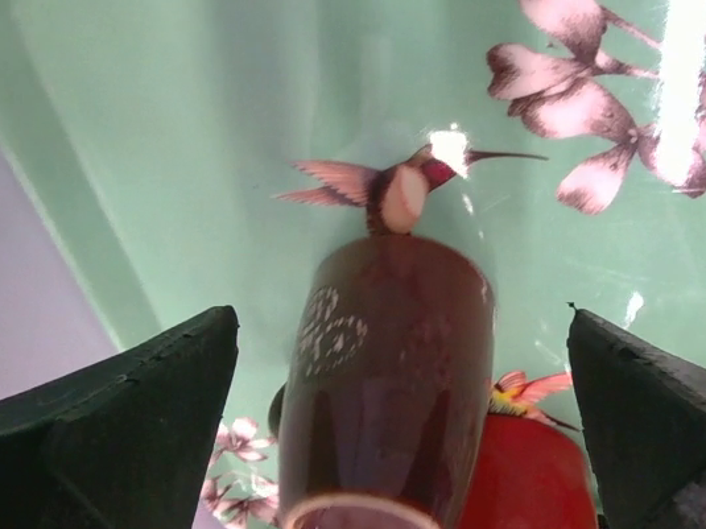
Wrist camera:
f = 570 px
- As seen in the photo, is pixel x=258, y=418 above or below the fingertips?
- Pixel x=258, y=418 appears below the fingertips in the photo.
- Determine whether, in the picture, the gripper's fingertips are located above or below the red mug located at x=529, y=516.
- The gripper's fingertips appear above the red mug located at x=529, y=516 in the picture.
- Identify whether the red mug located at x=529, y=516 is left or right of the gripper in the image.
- Right, as far as I can tell.
